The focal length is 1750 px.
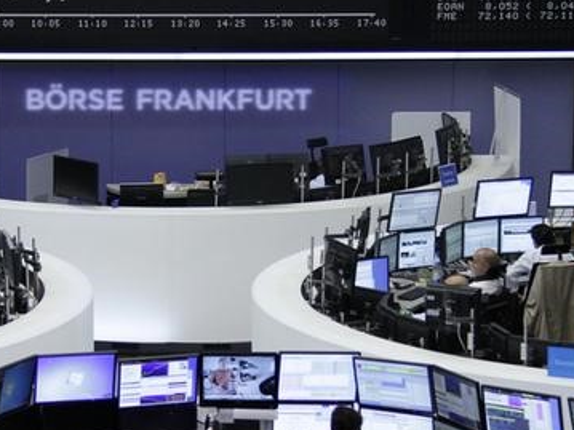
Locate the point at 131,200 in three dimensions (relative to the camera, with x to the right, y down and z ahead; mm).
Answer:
(-1266, -118, 14269)

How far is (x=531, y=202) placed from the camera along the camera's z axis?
14.3m

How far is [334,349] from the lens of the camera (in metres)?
9.29

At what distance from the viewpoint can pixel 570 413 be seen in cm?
815

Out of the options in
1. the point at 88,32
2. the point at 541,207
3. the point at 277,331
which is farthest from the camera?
the point at 541,207

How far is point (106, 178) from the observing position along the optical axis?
17327 millimetres

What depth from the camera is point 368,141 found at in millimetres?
17723

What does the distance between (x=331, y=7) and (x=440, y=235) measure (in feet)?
6.03

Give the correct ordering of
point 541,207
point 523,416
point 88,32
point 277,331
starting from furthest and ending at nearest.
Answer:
point 541,207 → point 88,32 → point 277,331 → point 523,416

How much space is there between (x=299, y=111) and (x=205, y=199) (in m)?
3.22

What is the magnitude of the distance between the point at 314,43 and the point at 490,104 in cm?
546

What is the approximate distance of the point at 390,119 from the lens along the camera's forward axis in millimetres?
17721

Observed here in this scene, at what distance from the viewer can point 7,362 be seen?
9.35m

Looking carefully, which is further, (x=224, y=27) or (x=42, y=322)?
(x=224, y=27)

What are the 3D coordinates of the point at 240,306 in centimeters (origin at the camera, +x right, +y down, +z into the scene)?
(-36, 70, 1348)

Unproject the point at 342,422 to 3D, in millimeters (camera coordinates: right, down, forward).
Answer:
(266, 990, 8381)

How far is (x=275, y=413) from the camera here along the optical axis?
29.4 ft

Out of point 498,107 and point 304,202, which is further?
point 498,107

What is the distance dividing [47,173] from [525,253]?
450 centimetres

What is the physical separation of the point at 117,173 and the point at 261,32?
4.97m

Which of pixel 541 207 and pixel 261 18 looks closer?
pixel 261 18

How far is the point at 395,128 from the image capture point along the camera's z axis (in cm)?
1739

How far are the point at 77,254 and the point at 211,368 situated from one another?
14.9 ft
